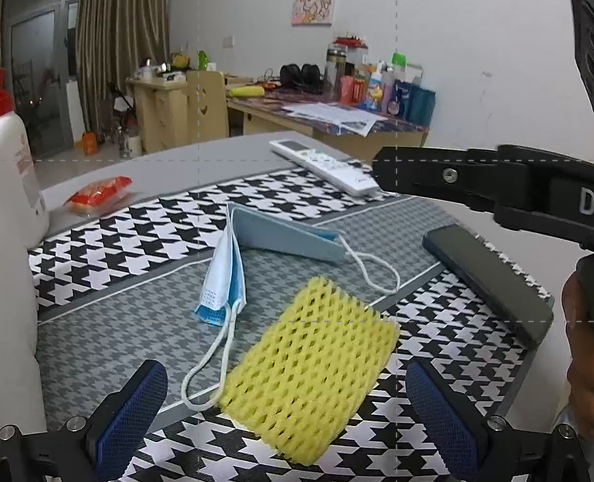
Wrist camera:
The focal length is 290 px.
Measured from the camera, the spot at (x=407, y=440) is 12.7 centimeters away.
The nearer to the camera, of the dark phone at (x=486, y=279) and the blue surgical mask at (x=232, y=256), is the blue surgical mask.
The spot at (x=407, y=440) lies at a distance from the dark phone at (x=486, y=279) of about 18.0 centimeters.
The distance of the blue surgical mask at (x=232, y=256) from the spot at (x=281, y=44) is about 167.0 centimeters.
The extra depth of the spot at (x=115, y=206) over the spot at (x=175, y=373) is 13.7 centimeters.
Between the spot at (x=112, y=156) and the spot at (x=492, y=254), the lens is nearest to the spot at (x=492, y=254).
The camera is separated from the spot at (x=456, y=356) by 17.8 centimeters.
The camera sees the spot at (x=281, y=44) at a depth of 139.1 centimeters.
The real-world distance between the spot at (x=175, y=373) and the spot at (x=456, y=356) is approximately 19.2 centimeters.
